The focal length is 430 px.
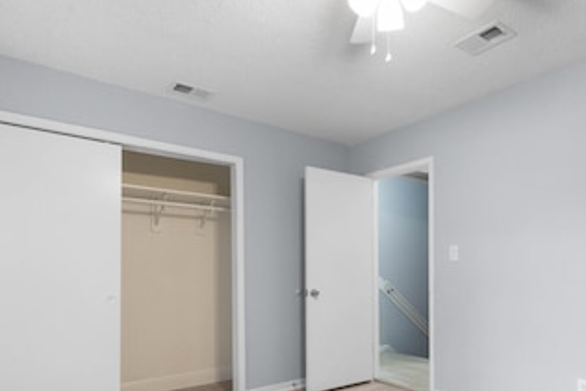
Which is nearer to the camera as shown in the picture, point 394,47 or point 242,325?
point 394,47

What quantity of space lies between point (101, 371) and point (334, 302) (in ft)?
6.22

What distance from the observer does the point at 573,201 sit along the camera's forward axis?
8.23ft

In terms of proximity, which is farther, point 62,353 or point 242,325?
point 242,325

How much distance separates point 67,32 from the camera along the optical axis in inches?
113

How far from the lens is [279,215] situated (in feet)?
13.2

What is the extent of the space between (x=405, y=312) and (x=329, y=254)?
216 cm

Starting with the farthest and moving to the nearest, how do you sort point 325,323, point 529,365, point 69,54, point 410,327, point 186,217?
point 410,327 > point 186,217 > point 325,323 > point 69,54 > point 529,365

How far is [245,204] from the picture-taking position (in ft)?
12.7

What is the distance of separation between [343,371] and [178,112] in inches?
103

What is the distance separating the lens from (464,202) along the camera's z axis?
3.25 m

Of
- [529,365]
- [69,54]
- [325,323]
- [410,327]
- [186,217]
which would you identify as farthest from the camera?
[410,327]

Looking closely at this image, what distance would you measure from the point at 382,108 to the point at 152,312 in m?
2.79

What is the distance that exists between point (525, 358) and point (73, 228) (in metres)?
3.21

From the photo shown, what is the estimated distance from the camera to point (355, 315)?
394 centimetres

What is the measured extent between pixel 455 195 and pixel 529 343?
50.9 inches

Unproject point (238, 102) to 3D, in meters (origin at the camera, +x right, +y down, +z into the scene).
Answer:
(-0.37, -0.68, 3.69)

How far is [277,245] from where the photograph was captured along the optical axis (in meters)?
3.96

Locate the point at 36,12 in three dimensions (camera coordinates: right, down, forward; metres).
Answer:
(-1.26, -0.88, 2.68)

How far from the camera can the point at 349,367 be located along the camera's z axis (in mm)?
3790

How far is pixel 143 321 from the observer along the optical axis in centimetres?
411

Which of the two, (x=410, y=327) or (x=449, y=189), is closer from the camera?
(x=449, y=189)

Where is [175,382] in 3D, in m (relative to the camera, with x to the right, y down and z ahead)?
(-1.08, 1.82, 4.10)
